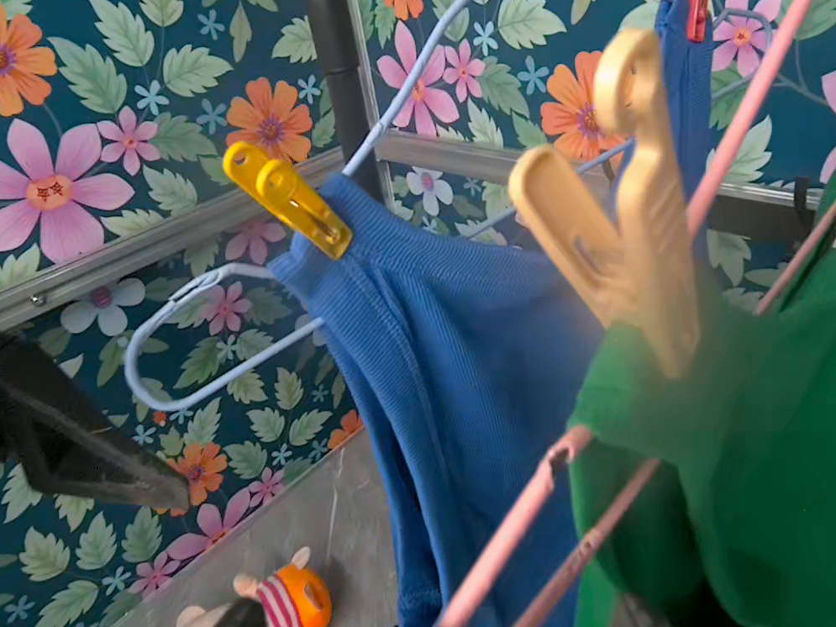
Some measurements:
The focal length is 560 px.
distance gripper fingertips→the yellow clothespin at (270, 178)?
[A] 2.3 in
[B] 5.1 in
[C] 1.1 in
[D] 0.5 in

B

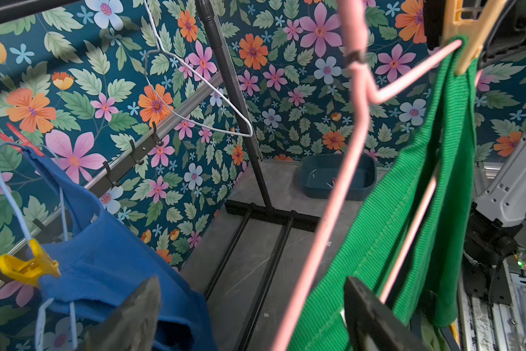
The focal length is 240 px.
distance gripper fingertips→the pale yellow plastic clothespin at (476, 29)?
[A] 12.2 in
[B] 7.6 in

B

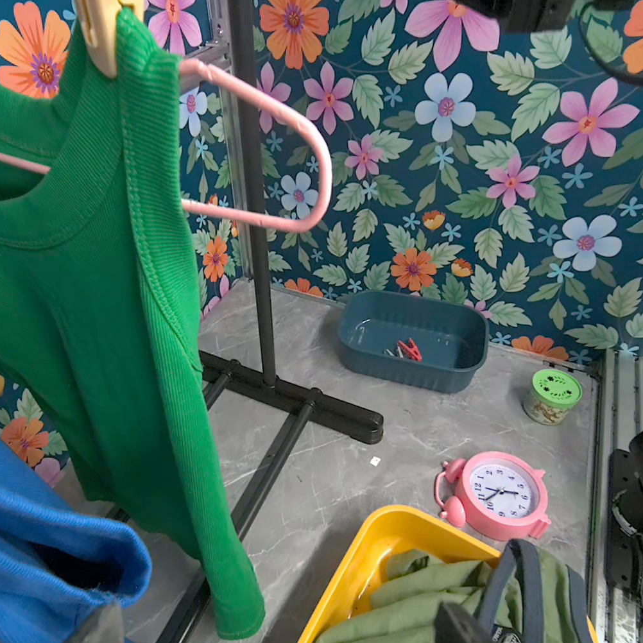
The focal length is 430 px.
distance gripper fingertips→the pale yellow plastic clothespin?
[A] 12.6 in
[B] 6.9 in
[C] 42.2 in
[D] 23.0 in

B

